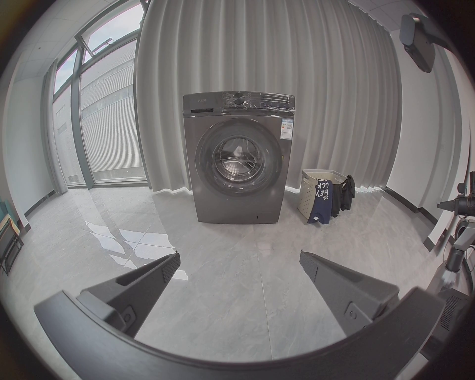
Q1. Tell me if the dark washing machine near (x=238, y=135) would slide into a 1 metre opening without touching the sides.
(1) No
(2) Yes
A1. 2

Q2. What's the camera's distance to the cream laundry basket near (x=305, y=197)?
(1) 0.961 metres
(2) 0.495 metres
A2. 1

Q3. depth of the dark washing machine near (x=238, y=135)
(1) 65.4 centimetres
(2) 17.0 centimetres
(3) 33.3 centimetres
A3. 1

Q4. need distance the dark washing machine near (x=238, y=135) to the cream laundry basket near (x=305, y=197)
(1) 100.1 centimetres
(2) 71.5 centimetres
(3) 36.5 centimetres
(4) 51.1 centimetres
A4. 2

